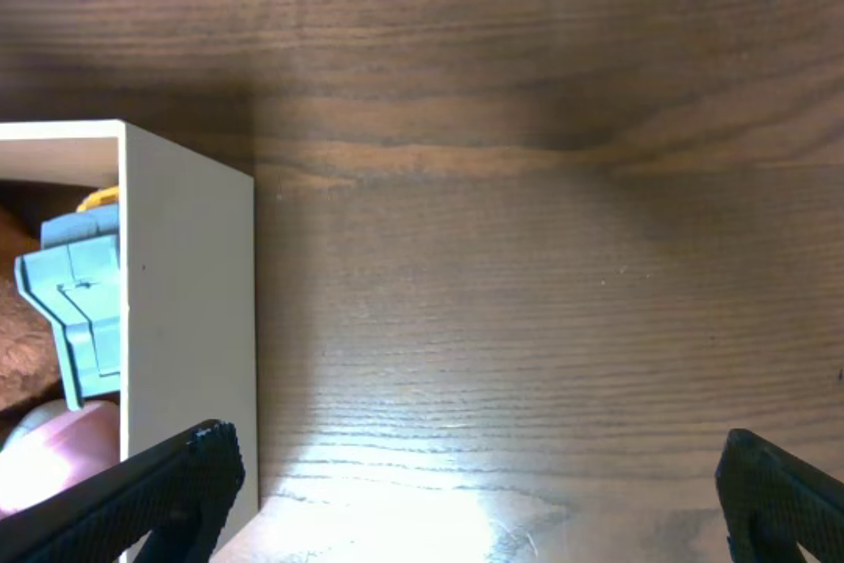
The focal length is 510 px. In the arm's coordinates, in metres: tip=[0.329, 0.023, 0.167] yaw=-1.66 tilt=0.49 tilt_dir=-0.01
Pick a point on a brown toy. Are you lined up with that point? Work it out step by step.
Brown toy: pixel (16, 352)
Spot straight below the gripper: (487, 363)
Offset right in the picture ~ -0.201 m
Offset up in the picture ~ 0.008 m
Picture right, in the arm's axes = (cos(yaw), sin(yaw)) = (cos(-1.66), sin(-1.66)) = (-0.089, -0.996)
Picture up, in the arm's axes = (-sin(yaw), cos(yaw)) = (0.996, -0.089)
Move = offset right * picture right + offset up * picture up = -0.201 * (-0.089, -0.996) + 0.008 * (0.996, -0.089) = (0.026, 0.199) m
Goal = tip + move = (0.329, 0.023) + (0.026, 0.199) = (0.355, 0.222) m
Distance to move = sqrt(0.026**2 + 0.199**2) = 0.201 m
Lined up (within 0.02 m)? 0.201 >= 0.02, so no
